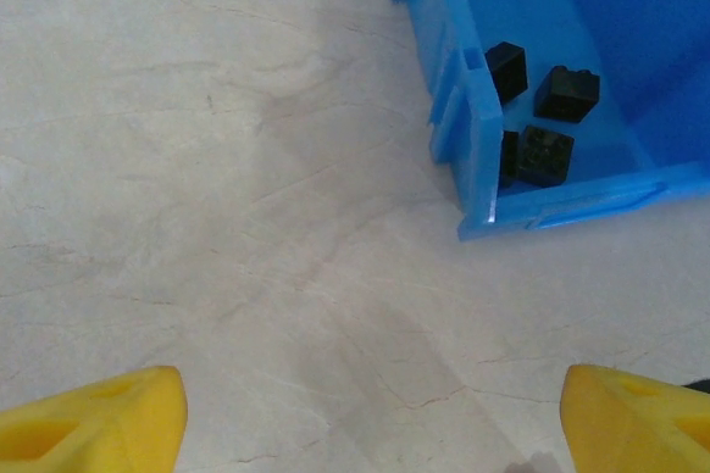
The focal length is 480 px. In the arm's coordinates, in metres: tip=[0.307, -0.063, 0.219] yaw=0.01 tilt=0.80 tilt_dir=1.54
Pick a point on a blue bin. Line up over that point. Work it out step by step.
Blue bin: pixel (650, 3)
Going straight down, the gripper lands at: (357, 388)
Gap right in the picture ≈ 0.169 m
Gap up in the picture ≈ 0.209 m
Picture right, in the arm's axes = (cos(yaw), sin(yaw)) = (cos(0.01), sin(0.01)) = (1.000, 0.010)
Picture up, in the arm's axes = (-sin(yaw), cos(yaw)) = (-0.010, 1.000)
Move = gap right × picture right + gap up × picture up = 0.169 × (1.000, 0.010) + 0.209 × (-0.010, 1.000) = (0.167, 0.211) m
Target = tip + move = (0.307, -0.063) + (0.167, 0.211) = (0.474, 0.148) m
Distance to move = √(0.167² + 0.211²) = 0.269 m
Lined up before the move (within 0.02 m)? 0.269 ≥ 0.02, so no
